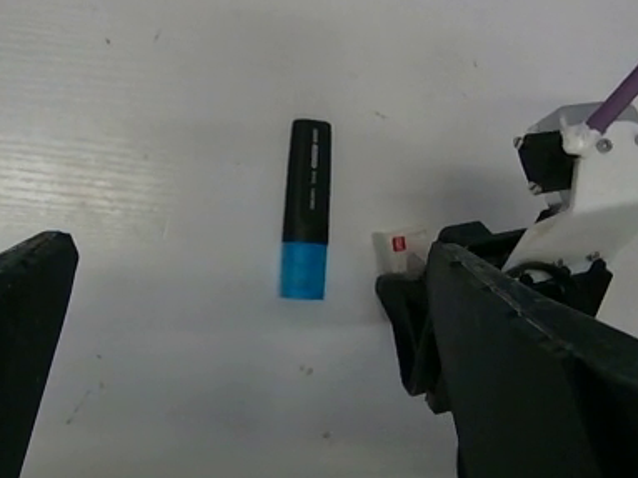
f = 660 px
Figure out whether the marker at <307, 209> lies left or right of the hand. right
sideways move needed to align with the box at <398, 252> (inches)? right 3.2
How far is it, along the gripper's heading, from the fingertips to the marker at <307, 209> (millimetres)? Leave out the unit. 144
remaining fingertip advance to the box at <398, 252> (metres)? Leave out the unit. 0.137
